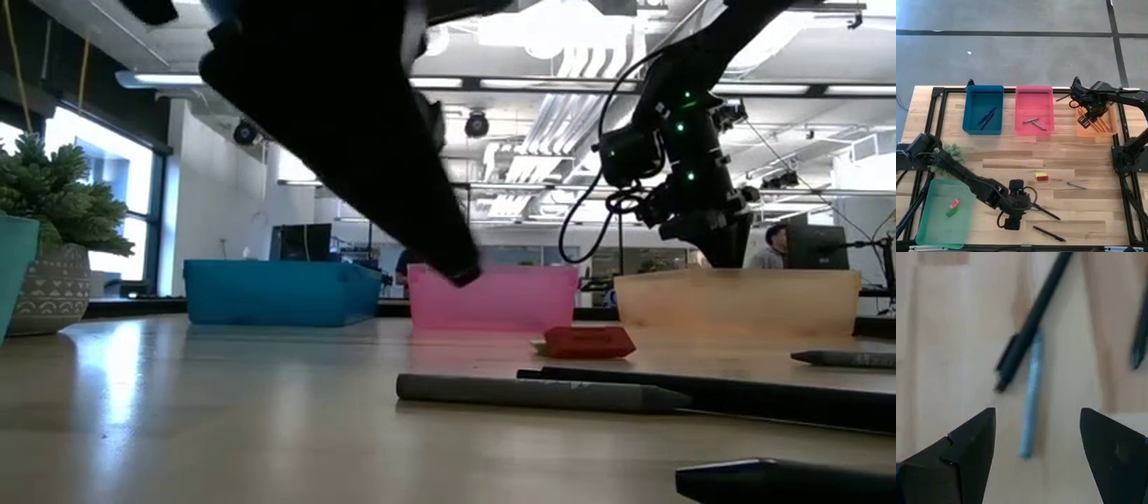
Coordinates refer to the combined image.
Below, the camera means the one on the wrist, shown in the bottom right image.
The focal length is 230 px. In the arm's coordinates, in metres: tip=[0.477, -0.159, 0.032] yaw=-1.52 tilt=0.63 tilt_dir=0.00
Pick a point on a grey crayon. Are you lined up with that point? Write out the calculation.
Grey crayon: at (1030, 395)
Going straight down, the gripper lands at: (1034, 426)
Gap right in the picture: about -0.003 m
Gap up in the picture: about 0.020 m
Picture right, in the arm's axes = (cos(yaw), sin(yaw)) = (cos(-1.52), sin(-1.52)) = (0.051, -0.999)
Picture up, in the arm's axes = (-sin(yaw), cos(yaw)) = (0.999, 0.051)
Move = gap right * picture right + gap up * picture up = -0.003 * (0.051, -0.999) + 0.020 * (0.999, 0.051) = (0.020, 0.004) m
Target = tip + move = (0.477, -0.159) + (0.020, 0.004) = (0.497, -0.155) m
Distance to move = sqrt(0.020^2 + 0.004^2) = 0.02040 m
Lined up (within 0.02 m)? 0.02040 >= 0.02, so no
